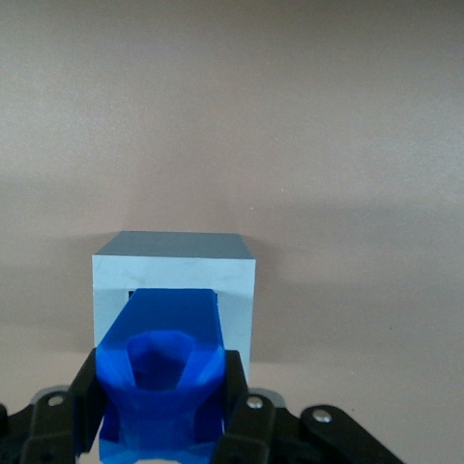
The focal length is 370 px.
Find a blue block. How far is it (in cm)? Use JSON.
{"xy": [160, 357], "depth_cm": 14.3}
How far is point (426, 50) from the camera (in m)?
0.259
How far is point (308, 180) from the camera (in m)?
0.274
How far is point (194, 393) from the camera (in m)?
0.122
